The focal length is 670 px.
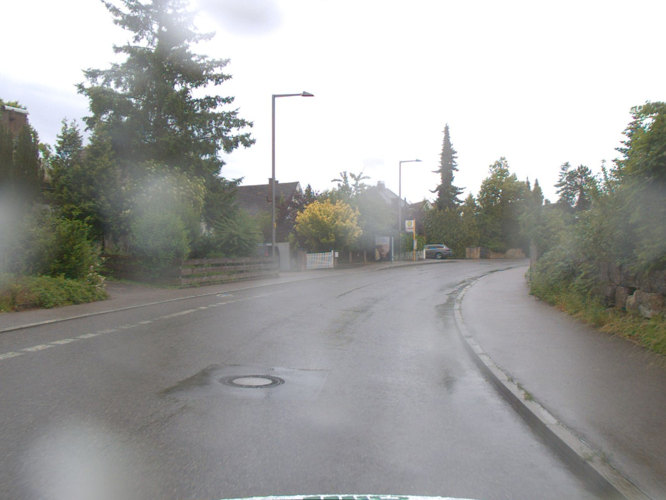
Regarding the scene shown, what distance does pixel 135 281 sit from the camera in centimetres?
2225

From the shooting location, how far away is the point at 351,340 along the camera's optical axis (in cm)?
1105

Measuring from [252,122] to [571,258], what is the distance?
1981 cm

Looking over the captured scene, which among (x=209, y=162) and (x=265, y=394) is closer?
(x=265, y=394)

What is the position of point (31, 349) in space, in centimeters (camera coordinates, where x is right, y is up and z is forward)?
(-414, -130, 917)

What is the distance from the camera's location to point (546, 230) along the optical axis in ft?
73.7

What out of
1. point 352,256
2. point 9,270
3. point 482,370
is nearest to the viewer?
point 482,370

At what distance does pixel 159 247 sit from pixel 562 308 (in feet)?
42.1

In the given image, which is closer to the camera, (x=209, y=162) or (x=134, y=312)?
(x=134, y=312)

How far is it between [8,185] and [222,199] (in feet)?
28.8

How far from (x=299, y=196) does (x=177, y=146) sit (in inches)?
1144

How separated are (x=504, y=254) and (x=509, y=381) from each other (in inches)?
2935

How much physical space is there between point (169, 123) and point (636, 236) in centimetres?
2276

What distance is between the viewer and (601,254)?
42.9 feet

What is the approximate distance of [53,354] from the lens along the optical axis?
8.96 meters

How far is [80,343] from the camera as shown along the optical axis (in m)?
9.68

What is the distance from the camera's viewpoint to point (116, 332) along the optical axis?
11.2 metres

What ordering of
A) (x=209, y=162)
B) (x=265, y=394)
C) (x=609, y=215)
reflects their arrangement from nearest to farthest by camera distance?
(x=265, y=394) < (x=609, y=215) < (x=209, y=162)

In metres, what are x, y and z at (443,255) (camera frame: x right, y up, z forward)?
(11.29, -0.56, 68.82)

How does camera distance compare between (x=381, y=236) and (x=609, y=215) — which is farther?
(x=381, y=236)

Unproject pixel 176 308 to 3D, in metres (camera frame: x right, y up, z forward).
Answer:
(-3.61, -1.29, 15.43)

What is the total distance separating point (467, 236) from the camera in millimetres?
73197

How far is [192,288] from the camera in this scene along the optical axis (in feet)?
70.9
